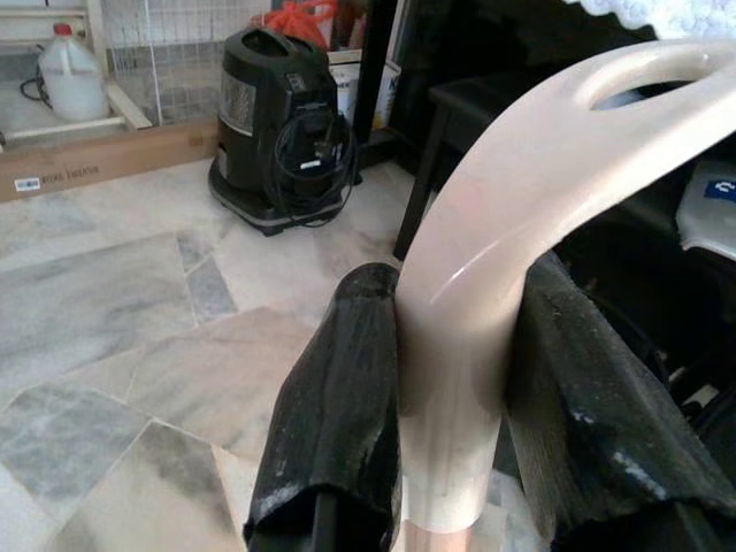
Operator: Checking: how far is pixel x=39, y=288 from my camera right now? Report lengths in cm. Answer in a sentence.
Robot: The distance between the lens and pixel x=39, y=288 is 94.5 cm.
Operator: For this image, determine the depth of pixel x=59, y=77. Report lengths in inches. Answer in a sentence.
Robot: Seen from the camera, pixel x=59, y=77 lies at a depth of 49.7 in.
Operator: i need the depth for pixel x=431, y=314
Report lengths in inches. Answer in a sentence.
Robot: In camera coordinates, pixel x=431, y=314 has a depth of 2.7 in.
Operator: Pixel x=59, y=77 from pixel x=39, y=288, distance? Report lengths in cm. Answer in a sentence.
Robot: The straight-line distance between pixel x=59, y=77 and pixel x=39, y=288 is 66.7 cm.
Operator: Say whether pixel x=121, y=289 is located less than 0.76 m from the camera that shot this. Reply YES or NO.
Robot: NO.
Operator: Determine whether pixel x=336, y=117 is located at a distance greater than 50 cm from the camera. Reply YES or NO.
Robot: YES.
